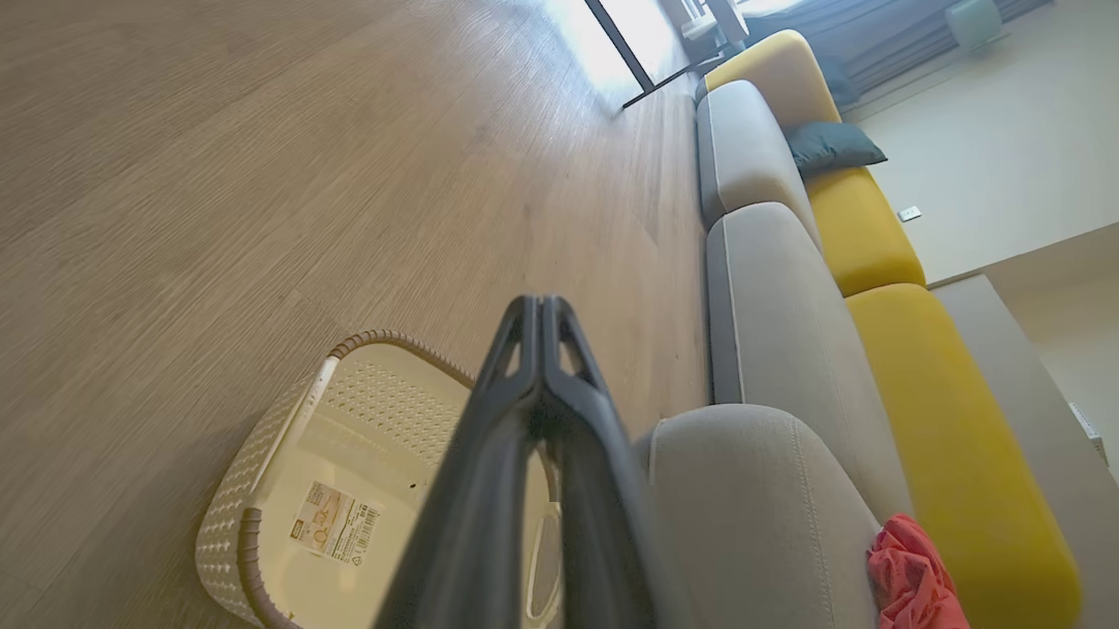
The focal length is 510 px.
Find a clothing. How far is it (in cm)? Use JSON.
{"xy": [915, 577], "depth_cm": 57.2}
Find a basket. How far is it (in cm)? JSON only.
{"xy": [258, 510], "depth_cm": 31.3}
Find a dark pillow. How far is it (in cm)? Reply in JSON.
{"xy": [833, 146], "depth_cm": 251.6}
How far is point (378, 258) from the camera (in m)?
0.666
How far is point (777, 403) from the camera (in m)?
1.183
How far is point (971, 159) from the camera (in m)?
2.437
